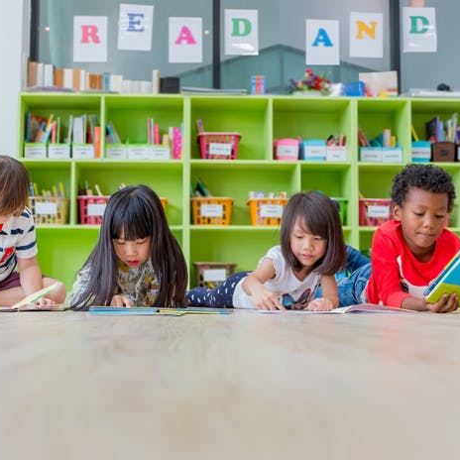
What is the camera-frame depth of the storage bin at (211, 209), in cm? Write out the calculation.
Opposite edges: (191, 211), (231, 211)
True size parallel to the image plane ≈ 21.6 cm
Size in the image = 231 - 191 = 40 px
Focal length ≈ 610 px
Distance = focal length · true size / size in the image = 610 · 21.6 / 40 = 329.4 cm
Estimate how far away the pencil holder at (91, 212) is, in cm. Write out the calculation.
Opposite edges: (77, 199), (108, 198)
True size parallel to the image plane ≈ 16.7 cm
Size in the image = √((108 - 77)² + (199 - 198)²) = 31 px
Distance = focal length · true size / size in the image = 610 · 16.7 / 31 = 328.6 cm
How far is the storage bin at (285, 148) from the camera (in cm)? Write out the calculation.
Opposite edges: (273, 149), (299, 149)
True size parallel to the image plane ≈ 14.4 cm
Size in the image = 299 - 273 = 26 px
Distance = focal length · true size / size in the image = 610 · 14.4 / 26 = 337.8 cm
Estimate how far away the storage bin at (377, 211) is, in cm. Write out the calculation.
Opposite edges: (358, 213), (391, 213)
True size parallel to the image plane ≈ 17.3 cm
Size in the image = 391 - 358 = 33 px
Distance = focal length · true size / size in the image = 610 · 17.3 / 33 = 319.8 cm
